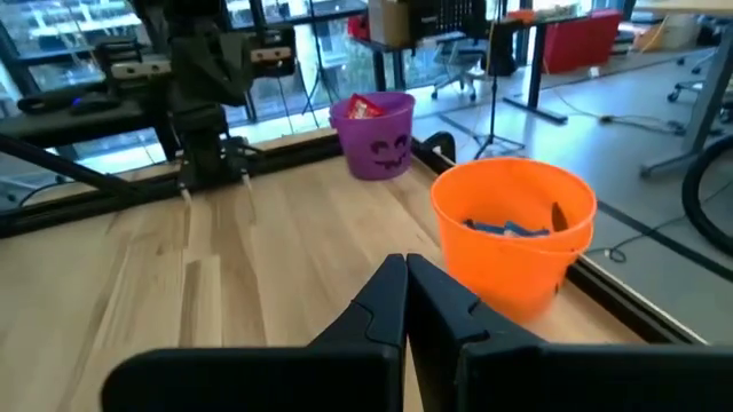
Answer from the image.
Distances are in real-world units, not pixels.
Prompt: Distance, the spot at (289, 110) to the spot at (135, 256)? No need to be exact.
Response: 3345 mm

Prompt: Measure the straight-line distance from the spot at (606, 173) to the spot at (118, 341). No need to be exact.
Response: 2545 mm

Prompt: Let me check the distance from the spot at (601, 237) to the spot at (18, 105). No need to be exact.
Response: 2258 mm

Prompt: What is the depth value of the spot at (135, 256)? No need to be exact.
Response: 522 mm

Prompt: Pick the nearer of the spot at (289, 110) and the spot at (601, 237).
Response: the spot at (601, 237)

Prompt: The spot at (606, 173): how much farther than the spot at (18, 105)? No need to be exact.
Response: 1204 mm

